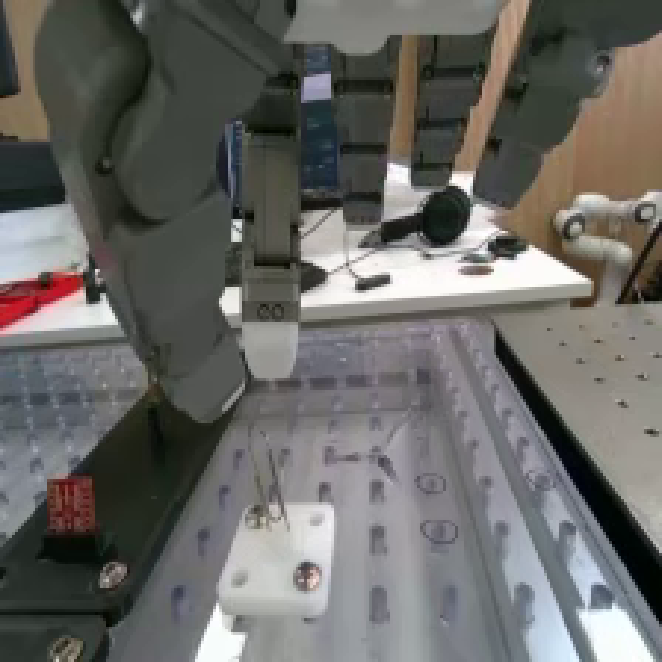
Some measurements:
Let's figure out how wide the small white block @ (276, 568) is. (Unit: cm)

4.0

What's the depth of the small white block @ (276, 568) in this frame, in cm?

14.9

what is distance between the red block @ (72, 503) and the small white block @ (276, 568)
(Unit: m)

0.089

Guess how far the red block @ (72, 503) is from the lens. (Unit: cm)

16.5

